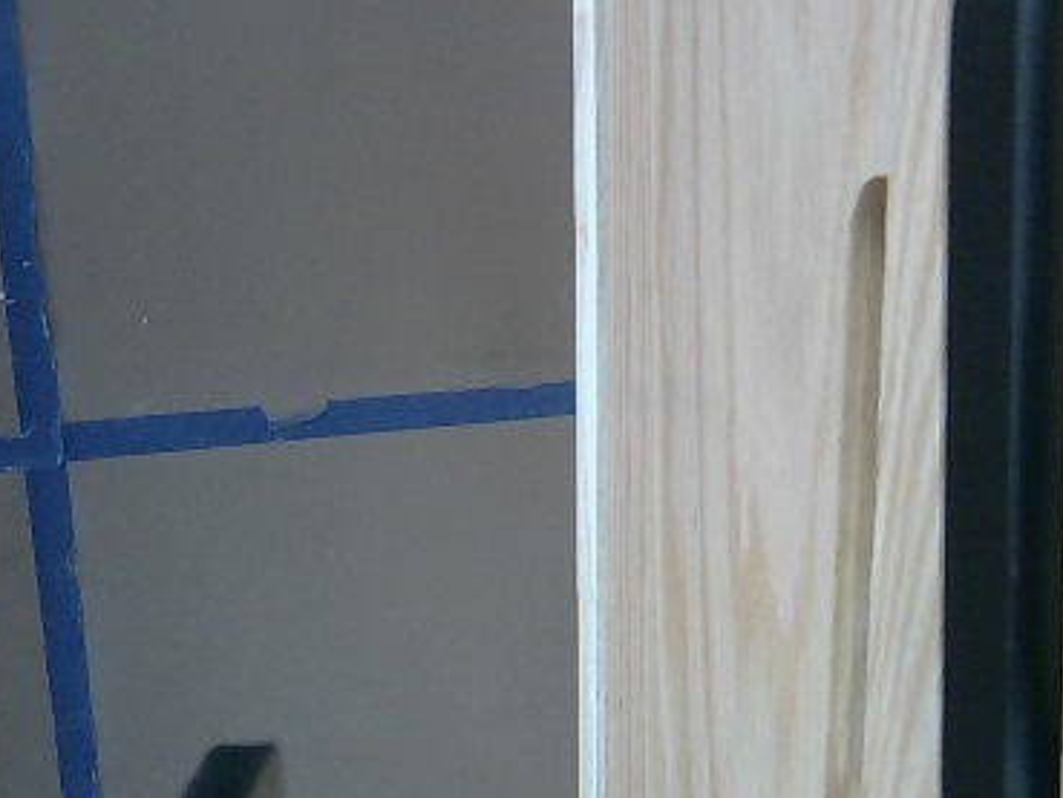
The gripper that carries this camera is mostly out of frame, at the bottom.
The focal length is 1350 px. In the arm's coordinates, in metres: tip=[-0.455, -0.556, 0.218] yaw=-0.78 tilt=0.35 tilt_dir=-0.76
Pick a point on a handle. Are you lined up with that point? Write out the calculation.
Handle: pixel (995, 488)
Where the gripper would land: (373, 460)
Offset right in the picture ~ 0.020 m
Offset up in the picture ~ 0.039 m, after correcting for the viewing angle (in raw pixels, the point is below the landing spot)
Picture right, in the arm's axes = (cos(yaw), sin(yaw)) = (cos(-0.78), sin(-0.78)) = (0.711, -0.703)
Picture up, in the arm's axes = (-sin(yaw), cos(yaw)) = (0.703, 0.711)
Move = offset right * picture right + offset up * picture up = 0.020 * (0.711, -0.703) + 0.039 * (0.703, 0.711) = (0.042, 0.014) m
Goal = tip + move = (-0.455, -0.556) + (0.042, 0.014) = (-0.413, -0.542) m
Length of the move = sqrt(0.042**2 + 0.014**2) = 0.044 m
Lined up (within 0.02 m)? 0.044 >= 0.02, so no
